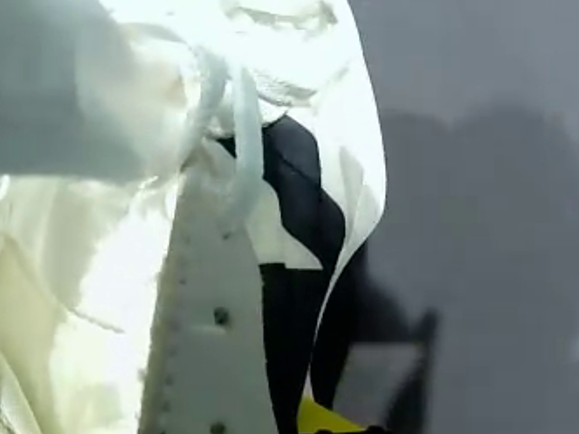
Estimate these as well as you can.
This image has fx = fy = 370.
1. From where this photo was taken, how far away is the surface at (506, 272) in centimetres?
about 17.4 cm
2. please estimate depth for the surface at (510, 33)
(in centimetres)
about 17.9 cm
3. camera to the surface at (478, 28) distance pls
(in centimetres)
about 18.1 cm
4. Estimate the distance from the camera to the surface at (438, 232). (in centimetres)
about 17.9 cm
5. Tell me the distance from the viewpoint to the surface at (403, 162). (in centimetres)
about 18.3 cm
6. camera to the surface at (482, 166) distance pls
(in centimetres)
about 17.8 cm
